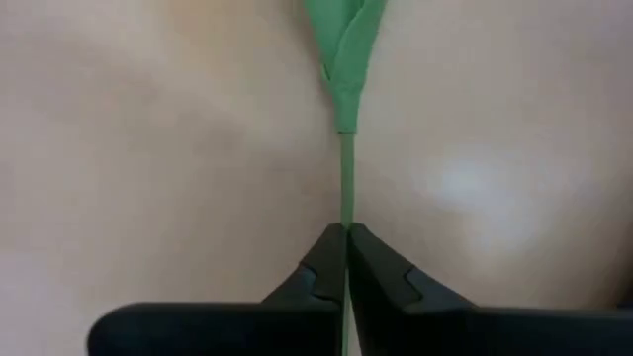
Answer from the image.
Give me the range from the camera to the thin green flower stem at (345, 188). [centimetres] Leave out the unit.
10.9
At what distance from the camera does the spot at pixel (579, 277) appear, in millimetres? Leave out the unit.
112
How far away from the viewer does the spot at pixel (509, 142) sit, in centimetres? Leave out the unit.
10.9
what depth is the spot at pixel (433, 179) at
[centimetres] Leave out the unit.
10.9
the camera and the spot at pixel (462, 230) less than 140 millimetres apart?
Yes
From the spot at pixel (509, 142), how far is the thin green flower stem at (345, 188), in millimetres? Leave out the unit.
59
